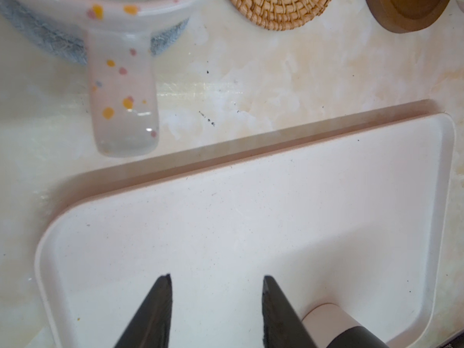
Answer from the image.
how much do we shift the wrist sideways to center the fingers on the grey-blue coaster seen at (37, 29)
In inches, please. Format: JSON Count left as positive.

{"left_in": 3.5}

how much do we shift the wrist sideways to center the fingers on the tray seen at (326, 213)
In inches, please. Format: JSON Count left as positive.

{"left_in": -3.9}

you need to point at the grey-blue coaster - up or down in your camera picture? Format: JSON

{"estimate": "up"}

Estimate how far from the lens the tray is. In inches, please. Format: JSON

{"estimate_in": 9.2}

